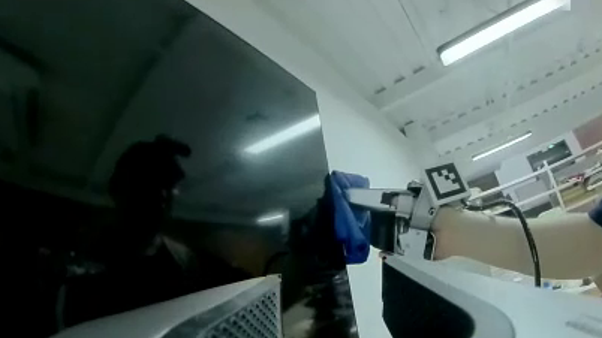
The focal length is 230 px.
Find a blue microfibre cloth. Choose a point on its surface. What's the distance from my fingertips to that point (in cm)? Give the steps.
Where the fingertips would meet: pixel (347, 259), depth ≈ 11.0 cm
Blue microfibre cloth: pixel (352, 225), depth ≈ 30.8 cm
Forward = object depth - fingertip depth = 30.8 - 11.0 = 19.8 cm
Right of the fingertips ≈ 2.1 cm
Down from the fingertips ≈ 4.5 cm
Distance = sqrt(forward^2 + right^2 + down^2) = sqrt(19.8^2 + 2.1^2 + 4.5^2) = 20.4 cm
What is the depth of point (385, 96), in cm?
228.0
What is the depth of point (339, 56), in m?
1.817
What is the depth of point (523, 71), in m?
2.248
